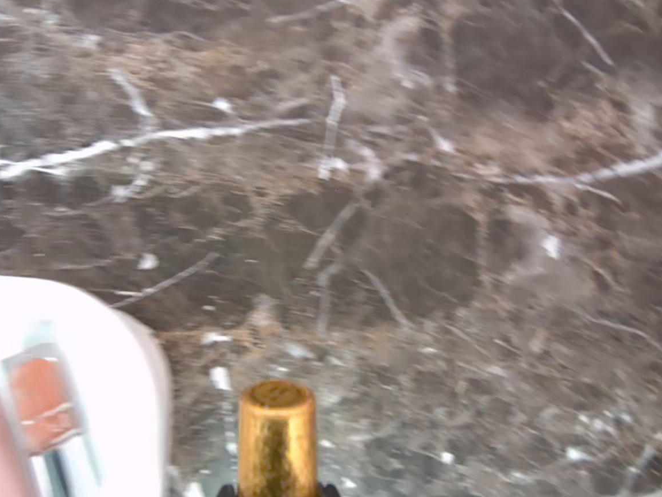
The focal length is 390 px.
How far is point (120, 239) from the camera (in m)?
0.206
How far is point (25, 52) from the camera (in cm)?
21.6
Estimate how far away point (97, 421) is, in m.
0.192
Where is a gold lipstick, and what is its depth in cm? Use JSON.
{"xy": [277, 438], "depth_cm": 8.1}
